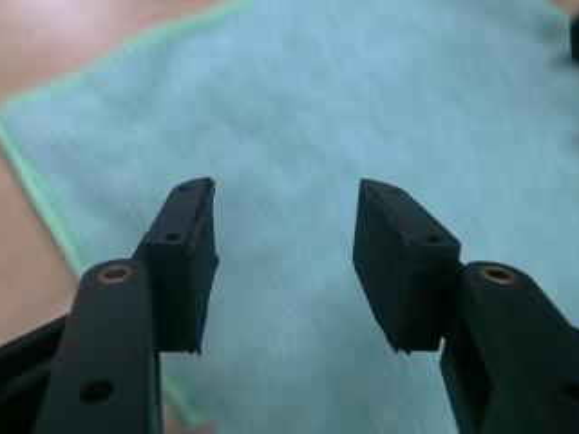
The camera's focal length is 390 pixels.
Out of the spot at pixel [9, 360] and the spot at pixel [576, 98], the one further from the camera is the spot at pixel [576, 98].
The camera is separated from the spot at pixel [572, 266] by 15.0 centimetres.
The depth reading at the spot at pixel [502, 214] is 15.6 centimetres.
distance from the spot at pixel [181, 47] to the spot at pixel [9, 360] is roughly 15.2 centimetres
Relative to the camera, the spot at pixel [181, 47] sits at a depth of 17.5 centimetres.
